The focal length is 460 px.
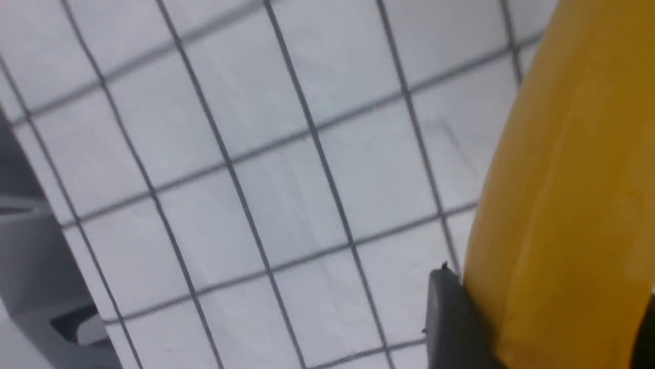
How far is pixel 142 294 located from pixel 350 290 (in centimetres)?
9.9

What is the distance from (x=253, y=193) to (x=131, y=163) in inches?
2.31

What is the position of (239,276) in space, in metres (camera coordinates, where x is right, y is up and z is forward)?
(-0.045, -0.038, 0.211)

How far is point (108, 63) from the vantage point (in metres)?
0.206

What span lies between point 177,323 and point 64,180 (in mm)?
86

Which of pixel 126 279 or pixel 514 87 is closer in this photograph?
pixel 514 87

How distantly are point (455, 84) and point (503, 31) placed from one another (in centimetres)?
2.5

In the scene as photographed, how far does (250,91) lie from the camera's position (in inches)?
7.74

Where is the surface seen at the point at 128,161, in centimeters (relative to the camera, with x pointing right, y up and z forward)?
(-9.5, 1.4, 21.2)

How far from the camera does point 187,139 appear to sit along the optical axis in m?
0.205

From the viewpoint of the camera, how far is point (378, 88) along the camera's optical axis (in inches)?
7.37

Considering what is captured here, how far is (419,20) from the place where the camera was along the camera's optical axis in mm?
178

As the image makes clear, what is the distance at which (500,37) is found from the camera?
0.574 ft

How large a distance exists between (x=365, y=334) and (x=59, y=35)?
0.191 m

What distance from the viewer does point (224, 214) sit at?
0.208 m

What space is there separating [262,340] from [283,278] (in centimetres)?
3.2

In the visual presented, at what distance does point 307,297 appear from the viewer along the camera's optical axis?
21.0 cm

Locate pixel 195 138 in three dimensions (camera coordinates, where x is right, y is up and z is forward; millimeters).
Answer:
(-63, 24, 205)

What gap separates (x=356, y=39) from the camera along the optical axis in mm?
184

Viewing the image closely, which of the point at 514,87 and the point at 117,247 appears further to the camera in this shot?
the point at 117,247
